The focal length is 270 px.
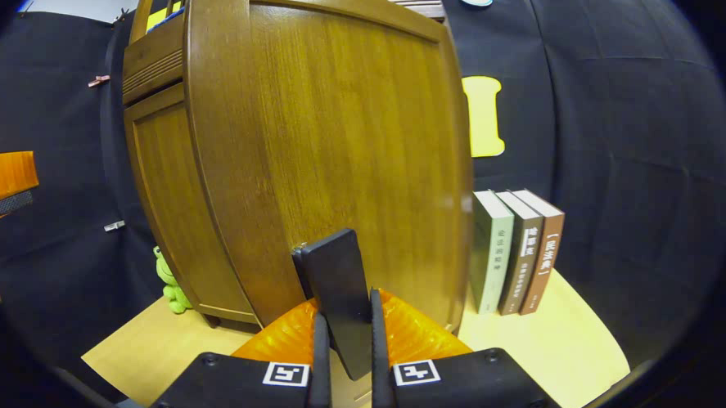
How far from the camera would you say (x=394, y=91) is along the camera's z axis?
0.18m

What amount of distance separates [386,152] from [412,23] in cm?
14.3

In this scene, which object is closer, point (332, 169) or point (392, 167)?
point (332, 169)

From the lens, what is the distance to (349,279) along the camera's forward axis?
0.430 ft

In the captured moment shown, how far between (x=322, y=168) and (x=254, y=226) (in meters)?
0.05

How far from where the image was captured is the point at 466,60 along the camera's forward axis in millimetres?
698

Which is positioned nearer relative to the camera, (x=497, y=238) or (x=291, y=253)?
(x=291, y=253)

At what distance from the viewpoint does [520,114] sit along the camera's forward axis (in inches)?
29.89

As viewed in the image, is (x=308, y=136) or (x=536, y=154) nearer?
(x=308, y=136)

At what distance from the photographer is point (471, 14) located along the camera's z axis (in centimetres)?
63.5

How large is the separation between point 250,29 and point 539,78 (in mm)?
1042

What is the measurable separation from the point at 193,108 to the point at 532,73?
1.06 meters

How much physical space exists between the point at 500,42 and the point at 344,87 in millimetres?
919

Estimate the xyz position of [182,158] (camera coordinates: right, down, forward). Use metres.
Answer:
(-0.278, -0.073, 0.330)

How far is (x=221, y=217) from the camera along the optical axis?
0.332 ft

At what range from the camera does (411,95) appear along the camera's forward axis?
0.643 feet

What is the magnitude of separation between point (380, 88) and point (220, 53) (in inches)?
4.51

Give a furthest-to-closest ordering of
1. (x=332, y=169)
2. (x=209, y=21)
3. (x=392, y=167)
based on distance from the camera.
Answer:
(x=392, y=167) > (x=332, y=169) > (x=209, y=21)

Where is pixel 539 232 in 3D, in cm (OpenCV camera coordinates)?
(30.8, 6.6, 38.3)

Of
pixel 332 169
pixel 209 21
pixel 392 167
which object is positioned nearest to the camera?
pixel 209 21

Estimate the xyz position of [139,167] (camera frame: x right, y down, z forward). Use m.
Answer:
(-0.387, -0.059, 0.330)

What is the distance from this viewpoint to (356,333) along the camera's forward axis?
0.429 ft

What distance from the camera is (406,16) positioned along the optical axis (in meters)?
0.17
